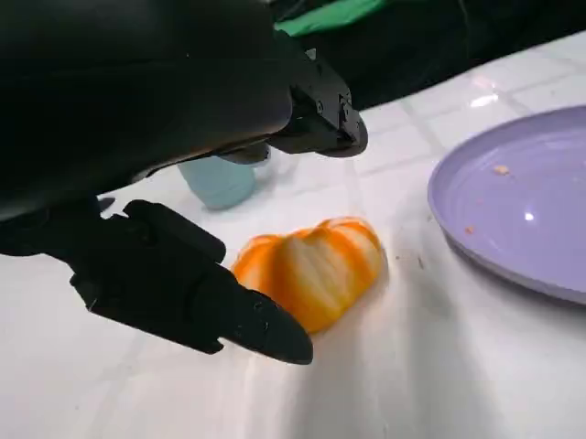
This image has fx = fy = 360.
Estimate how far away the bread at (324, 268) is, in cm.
22.8
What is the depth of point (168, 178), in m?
0.549
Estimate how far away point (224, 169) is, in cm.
37.8
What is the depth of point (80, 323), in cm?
31.8
